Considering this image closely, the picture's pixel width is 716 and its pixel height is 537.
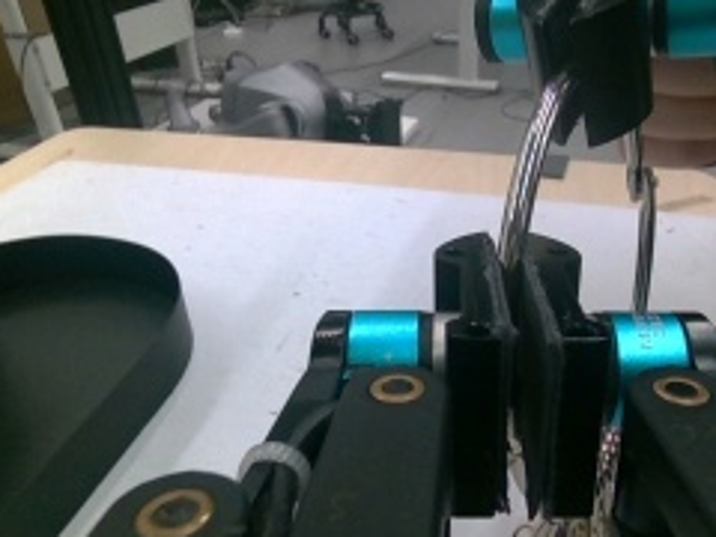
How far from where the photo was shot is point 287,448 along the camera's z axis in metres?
0.072

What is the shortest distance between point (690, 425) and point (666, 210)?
0.421 metres

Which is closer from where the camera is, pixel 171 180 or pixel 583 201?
pixel 583 201

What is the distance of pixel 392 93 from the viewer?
8.544 ft

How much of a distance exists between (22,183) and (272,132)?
140.2 cm

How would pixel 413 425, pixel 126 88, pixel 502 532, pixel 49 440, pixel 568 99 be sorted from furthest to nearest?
pixel 126 88 > pixel 49 440 > pixel 502 532 > pixel 568 99 > pixel 413 425

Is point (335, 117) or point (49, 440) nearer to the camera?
point (49, 440)

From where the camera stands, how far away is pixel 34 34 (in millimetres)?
1937

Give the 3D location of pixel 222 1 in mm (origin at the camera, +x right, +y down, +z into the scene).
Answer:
(-691, -1388, 3492)

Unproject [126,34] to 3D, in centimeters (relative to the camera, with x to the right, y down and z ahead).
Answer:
(-72.9, -74.9, 218.4)

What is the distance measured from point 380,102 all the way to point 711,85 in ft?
5.814

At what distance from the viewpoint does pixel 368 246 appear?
398 mm

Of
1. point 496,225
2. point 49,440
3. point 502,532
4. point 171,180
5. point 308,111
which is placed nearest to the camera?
point 502,532

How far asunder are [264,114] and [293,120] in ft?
0.297

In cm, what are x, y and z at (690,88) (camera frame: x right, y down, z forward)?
(9.6, -5.2, 17.6)

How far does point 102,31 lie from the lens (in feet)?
4.032

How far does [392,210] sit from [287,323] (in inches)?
5.17

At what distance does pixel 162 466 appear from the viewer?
26.3 cm

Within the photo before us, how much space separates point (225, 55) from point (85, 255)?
2880 mm

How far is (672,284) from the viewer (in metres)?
0.345

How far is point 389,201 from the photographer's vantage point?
0.445 meters

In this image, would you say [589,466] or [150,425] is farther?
[150,425]

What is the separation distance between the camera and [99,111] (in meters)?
1.290
